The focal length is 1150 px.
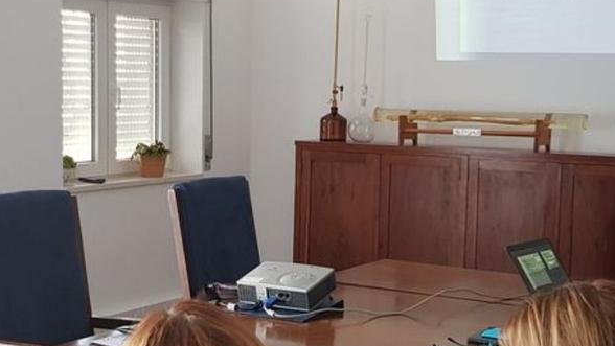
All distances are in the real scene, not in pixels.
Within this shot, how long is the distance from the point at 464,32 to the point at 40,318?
3644mm

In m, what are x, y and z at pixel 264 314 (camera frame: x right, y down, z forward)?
(-0.12, 0.40, 3.30)

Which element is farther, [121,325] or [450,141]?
[450,141]

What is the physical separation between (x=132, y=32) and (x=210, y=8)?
51 centimetres

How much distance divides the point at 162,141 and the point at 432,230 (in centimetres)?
170

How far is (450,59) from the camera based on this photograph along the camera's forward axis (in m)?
6.52

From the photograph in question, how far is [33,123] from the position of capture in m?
5.64

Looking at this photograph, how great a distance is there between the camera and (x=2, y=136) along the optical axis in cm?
545

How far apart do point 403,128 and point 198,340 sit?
16.6 ft

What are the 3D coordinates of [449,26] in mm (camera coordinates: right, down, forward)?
(777, -808, 6506)

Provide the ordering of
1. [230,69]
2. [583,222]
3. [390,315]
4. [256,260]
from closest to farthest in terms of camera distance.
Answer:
[390,315]
[256,260]
[583,222]
[230,69]

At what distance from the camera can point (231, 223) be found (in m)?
4.13

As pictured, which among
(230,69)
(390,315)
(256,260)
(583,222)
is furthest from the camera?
(230,69)

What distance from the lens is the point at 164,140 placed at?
270 inches

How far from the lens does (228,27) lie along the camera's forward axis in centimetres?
693

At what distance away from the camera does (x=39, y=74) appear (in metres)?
5.64

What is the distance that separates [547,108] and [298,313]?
3.37 metres

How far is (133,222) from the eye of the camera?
6.37 metres

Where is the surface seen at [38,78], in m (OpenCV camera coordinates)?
(-1.34, -0.47, 5.64)

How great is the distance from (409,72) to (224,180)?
8.86 feet

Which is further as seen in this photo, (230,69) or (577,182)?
(230,69)

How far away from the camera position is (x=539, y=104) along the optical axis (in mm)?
6312
